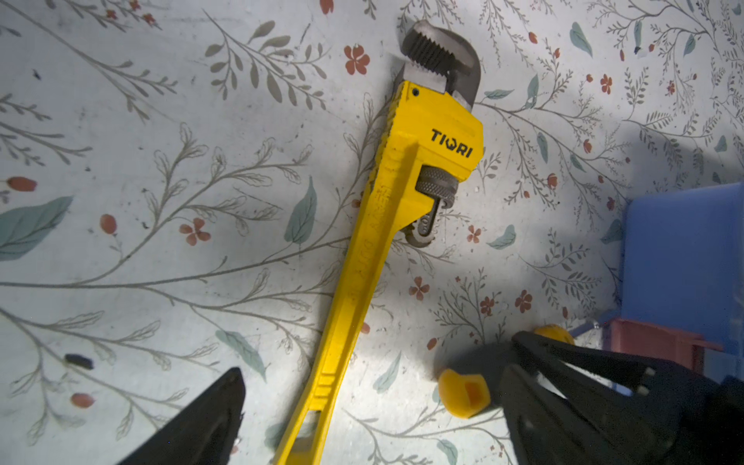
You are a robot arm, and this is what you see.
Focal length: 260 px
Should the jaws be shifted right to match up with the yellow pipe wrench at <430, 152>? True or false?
True.

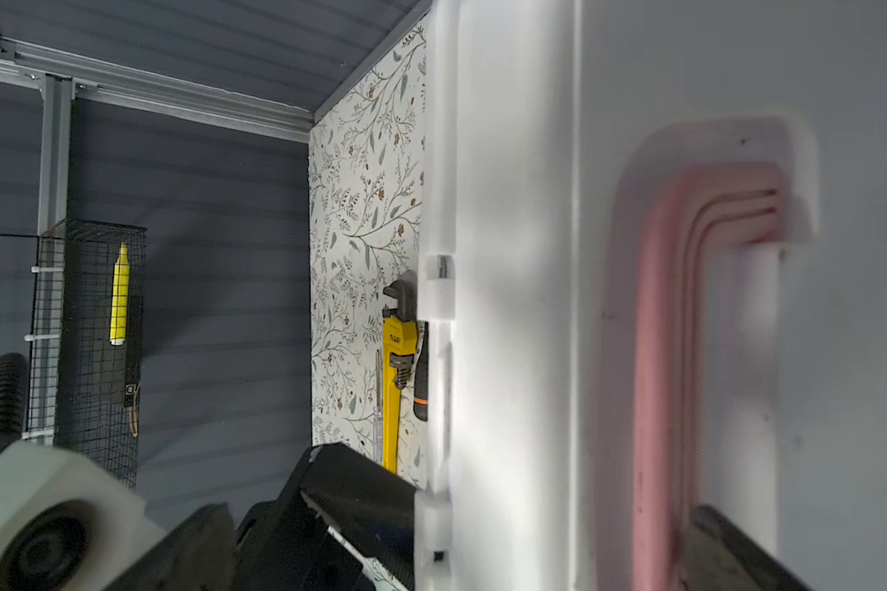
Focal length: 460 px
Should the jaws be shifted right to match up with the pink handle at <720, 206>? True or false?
True.

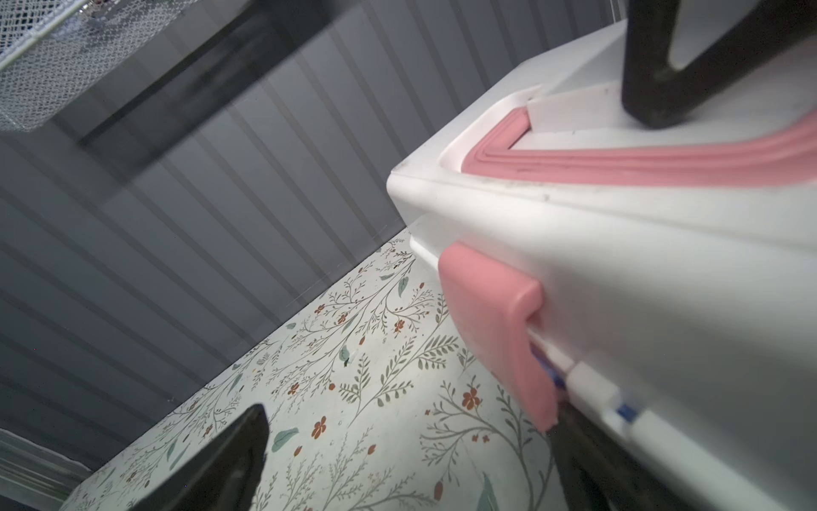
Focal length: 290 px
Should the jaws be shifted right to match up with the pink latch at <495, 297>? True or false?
True.

